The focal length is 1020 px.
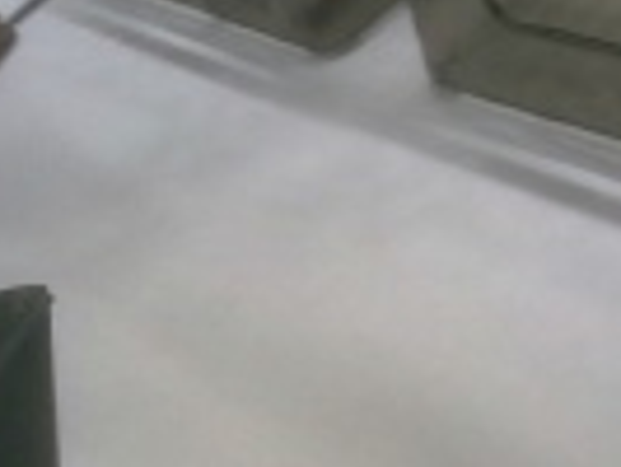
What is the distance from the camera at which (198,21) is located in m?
0.376

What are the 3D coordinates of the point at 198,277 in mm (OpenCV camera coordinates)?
(-31, 12, 278)

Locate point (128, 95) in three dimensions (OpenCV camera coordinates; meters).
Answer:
(-0.064, -0.048, 0.355)

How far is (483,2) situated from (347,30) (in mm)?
74

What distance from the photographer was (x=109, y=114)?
350 mm

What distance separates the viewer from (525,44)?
0.264 meters

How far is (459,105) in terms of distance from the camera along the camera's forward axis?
298 millimetres

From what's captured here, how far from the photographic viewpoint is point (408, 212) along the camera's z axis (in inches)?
10.74

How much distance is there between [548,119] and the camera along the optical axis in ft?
0.925

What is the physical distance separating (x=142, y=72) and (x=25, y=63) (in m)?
0.058

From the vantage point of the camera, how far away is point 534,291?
242 millimetres

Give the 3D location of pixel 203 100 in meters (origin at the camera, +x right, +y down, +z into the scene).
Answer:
(-0.036, -0.044, 0.340)

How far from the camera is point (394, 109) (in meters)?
0.306

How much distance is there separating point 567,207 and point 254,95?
118 millimetres

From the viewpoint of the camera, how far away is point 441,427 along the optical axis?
0.222m
